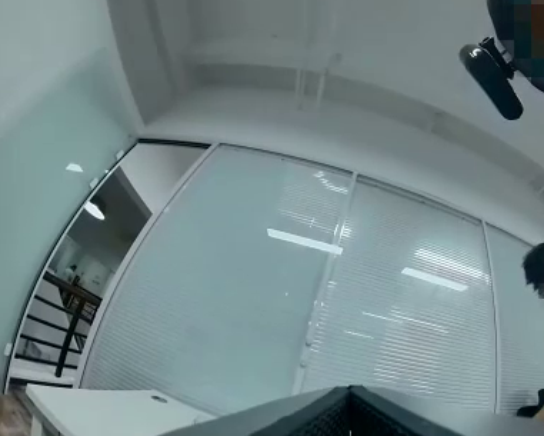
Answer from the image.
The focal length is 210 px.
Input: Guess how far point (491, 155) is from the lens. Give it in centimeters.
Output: Approximately 153.7 centimeters.
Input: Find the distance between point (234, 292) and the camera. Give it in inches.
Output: Close to 39.5 inches.
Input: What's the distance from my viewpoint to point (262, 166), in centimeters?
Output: I'd estimate 154.8 centimeters.
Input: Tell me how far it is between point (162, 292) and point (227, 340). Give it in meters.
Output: The distance is about 0.428 meters.
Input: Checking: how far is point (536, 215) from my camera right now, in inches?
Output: 44.2 inches, roughly.
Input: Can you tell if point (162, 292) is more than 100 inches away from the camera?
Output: nope
